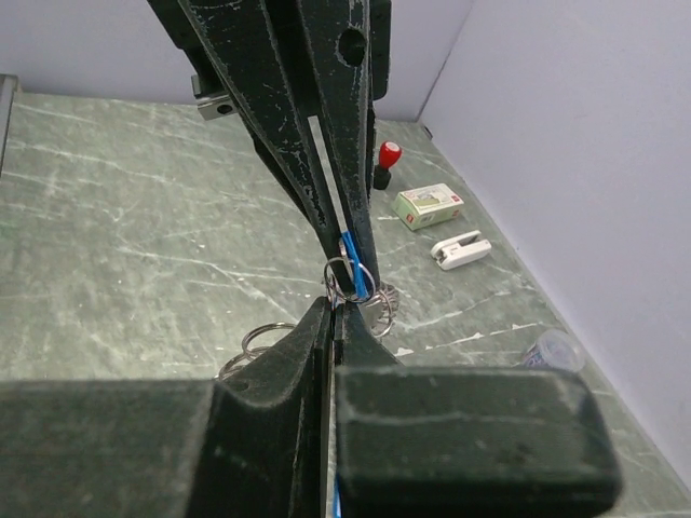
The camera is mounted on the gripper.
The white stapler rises 29 mm from the table.
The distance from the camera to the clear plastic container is 535 mm.
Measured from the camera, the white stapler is 635 mm away.
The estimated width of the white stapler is 41 mm.
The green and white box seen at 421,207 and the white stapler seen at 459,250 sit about 89 mm from each other.
